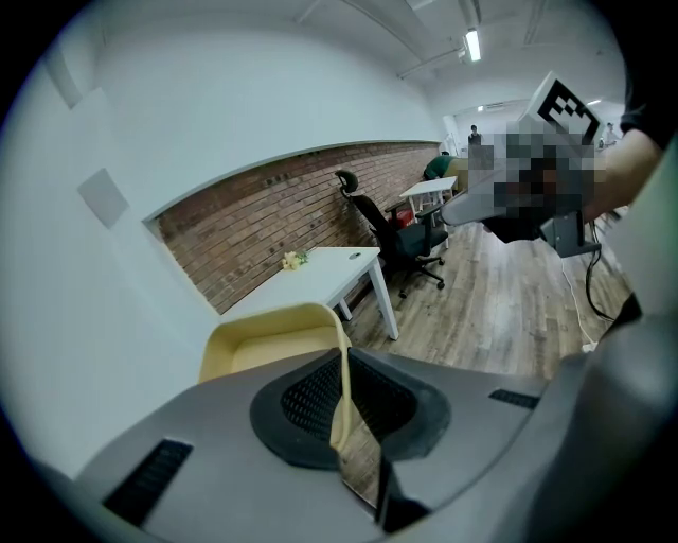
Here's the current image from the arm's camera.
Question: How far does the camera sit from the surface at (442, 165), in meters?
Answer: 1.891 m

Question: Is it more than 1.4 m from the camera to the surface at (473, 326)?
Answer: No

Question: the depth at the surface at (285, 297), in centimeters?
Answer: 71.8 cm

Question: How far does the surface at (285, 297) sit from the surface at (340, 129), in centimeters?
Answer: 139.3 cm

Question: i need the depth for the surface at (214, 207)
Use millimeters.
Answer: 745 mm

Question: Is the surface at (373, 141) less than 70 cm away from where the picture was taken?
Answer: No

